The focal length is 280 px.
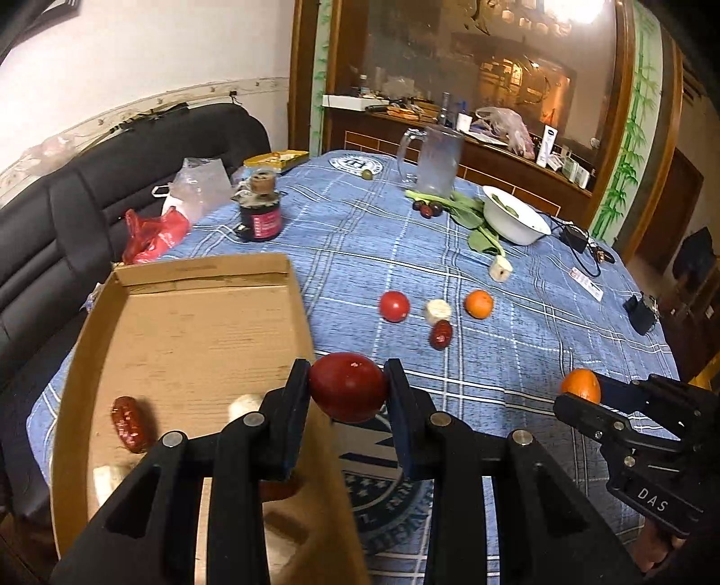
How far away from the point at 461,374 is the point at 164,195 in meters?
1.046

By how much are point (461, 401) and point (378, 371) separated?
15.1 centimetres

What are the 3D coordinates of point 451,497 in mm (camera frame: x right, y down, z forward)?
(24, 46, 48)

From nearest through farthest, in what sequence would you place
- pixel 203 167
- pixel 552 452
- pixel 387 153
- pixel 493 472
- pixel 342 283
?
1. pixel 493 472
2. pixel 552 452
3. pixel 342 283
4. pixel 203 167
5. pixel 387 153

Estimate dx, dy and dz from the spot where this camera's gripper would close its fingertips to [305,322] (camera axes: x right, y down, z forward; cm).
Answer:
(-3.2, -1.4, 8.1)

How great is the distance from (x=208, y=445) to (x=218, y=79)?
156.6cm

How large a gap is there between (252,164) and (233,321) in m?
0.963

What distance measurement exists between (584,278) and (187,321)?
2.061 ft

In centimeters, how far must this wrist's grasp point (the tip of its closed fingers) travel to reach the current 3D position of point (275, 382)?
10.1

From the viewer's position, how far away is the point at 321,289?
0.978 feet

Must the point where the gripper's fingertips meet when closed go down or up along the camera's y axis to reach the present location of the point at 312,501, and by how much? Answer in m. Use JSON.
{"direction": "down", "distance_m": 0.099}

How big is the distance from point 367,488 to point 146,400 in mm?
181

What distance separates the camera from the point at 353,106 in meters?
0.971

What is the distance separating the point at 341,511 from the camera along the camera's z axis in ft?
0.398

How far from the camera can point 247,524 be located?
4.0 centimetres

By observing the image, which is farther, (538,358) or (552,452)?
(538,358)

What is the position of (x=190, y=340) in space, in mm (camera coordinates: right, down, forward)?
(-140, 41, 219)

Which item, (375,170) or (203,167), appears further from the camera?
(203,167)

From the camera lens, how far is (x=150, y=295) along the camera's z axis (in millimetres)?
248

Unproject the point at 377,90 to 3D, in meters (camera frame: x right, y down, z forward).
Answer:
(0.153, -1.017, 1.097)

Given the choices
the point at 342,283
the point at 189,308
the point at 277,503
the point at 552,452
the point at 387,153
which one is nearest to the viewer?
the point at 277,503

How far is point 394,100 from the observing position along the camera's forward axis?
1.061 metres

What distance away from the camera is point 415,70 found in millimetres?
929

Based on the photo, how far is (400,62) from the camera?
0.940 m

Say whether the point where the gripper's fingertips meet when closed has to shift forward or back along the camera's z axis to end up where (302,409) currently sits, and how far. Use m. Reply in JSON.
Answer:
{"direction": "back", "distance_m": 0.039}

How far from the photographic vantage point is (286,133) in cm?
147.4

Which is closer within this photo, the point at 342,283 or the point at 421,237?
the point at 342,283
